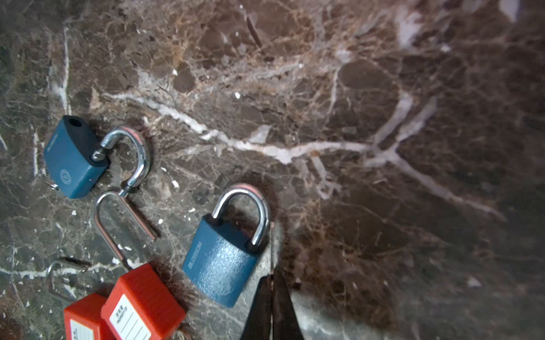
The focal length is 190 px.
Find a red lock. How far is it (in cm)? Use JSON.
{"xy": [142, 313], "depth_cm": 11.7}
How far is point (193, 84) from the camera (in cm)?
11.4
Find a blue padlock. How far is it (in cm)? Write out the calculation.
Pixel: (222, 257)
Edges: (205, 294), (253, 186)
Span in the image = √((253 - 205)² + (294 - 186)²) = 118 px
Real span ≈ 6.1 cm
Distance from the camera = focal length · real span / span in the image = 190 · 6.1 / 118 = 9.8 cm
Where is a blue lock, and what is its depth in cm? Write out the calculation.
Pixel: (74, 171)
Edges: (50, 139), (99, 176)
Span in the image = √((99 - 50)² + (176 - 139)²) = 61 px
Real span ≈ 4.5 cm
Distance from the camera = focal length · real span / span in the image = 190 · 4.5 / 61 = 14.0 cm
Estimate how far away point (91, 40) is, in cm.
14.0
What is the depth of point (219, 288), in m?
0.103
